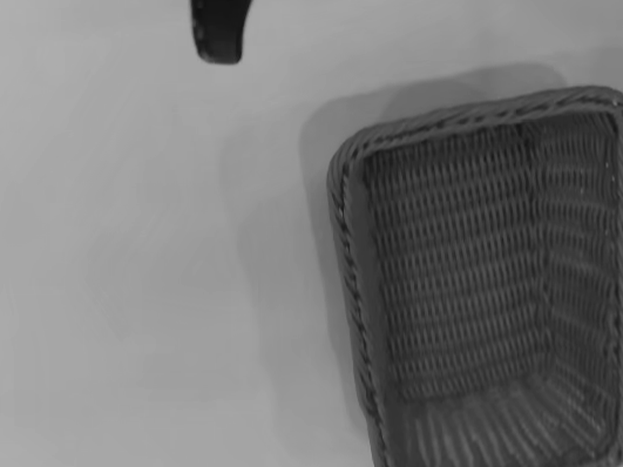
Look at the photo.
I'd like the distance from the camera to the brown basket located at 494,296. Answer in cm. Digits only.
57.3

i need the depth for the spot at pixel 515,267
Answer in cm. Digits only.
56.6

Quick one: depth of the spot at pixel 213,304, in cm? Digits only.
54.6

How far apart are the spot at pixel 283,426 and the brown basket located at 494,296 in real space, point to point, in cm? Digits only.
20.2

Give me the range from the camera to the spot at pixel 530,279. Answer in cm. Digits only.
57.3

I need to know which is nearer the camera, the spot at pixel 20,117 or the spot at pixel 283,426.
spot at pixel 20,117

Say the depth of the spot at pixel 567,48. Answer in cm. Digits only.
50.6

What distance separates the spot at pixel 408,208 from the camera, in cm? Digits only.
53.2

